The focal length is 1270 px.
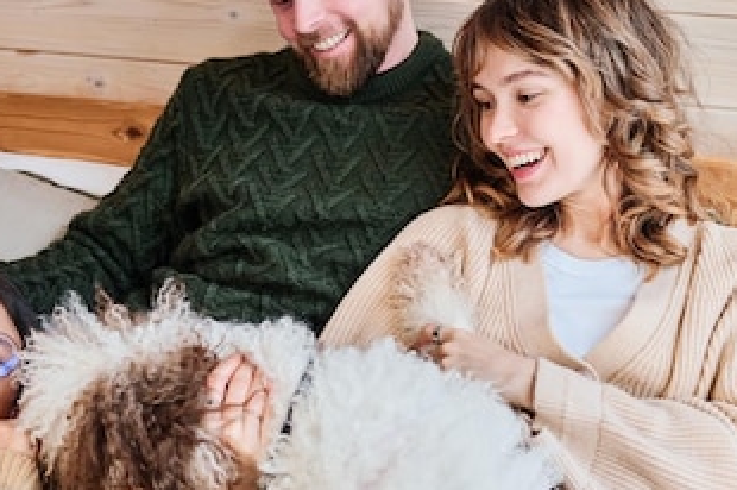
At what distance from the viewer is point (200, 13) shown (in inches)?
84.6

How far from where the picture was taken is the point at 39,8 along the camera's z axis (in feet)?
7.35

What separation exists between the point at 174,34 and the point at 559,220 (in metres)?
0.87

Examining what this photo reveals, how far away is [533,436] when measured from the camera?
4.47 ft

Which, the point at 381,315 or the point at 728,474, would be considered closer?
the point at 728,474

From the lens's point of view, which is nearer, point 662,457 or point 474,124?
point 662,457

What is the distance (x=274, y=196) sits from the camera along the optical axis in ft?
5.84

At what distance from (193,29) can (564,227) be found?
846 mm

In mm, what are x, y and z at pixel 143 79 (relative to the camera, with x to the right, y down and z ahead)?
(-393, -289, 2220)

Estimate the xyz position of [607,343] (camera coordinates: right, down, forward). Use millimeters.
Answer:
(277, 115, 1493)

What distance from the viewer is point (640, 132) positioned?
1.54m

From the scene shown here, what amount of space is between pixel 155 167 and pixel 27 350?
699 millimetres

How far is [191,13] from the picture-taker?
2156 mm

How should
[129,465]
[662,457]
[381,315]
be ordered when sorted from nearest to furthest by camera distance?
[129,465] → [662,457] → [381,315]

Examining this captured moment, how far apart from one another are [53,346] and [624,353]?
0.66 metres

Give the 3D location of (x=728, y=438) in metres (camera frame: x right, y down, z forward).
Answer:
(0.38, 0.21, 1.37)

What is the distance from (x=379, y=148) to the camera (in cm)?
177

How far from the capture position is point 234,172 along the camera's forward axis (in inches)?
71.5

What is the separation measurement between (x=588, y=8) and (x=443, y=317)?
40cm

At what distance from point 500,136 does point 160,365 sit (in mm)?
551

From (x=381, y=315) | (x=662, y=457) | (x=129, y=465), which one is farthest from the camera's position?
(x=381, y=315)

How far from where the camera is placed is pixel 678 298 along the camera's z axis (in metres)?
1.50

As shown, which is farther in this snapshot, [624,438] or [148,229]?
[148,229]
